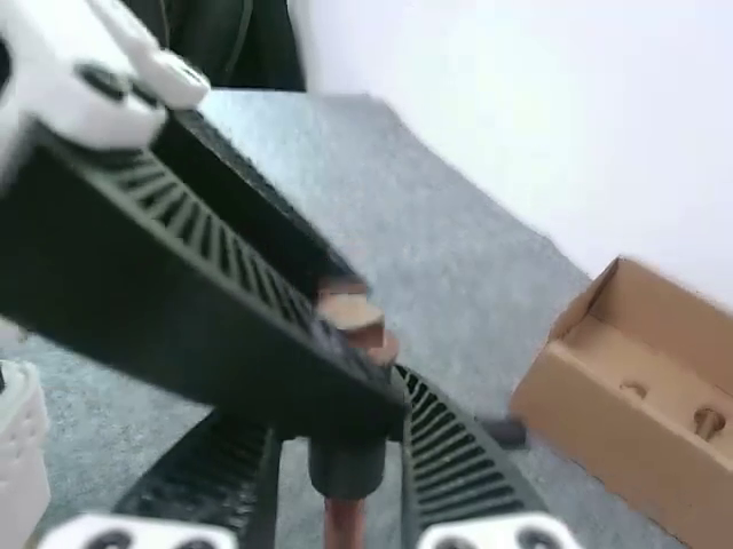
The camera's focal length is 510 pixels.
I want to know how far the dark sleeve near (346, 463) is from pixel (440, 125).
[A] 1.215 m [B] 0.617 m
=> [B] 0.617 m
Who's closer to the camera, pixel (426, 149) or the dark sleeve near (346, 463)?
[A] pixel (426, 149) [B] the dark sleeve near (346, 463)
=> [B] the dark sleeve near (346, 463)
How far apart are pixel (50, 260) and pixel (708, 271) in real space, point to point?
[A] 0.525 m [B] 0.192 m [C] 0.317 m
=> [A] 0.525 m
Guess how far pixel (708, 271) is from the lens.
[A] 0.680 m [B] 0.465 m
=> [B] 0.465 m
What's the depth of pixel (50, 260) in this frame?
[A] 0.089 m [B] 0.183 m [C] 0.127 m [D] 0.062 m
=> [D] 0.062 m
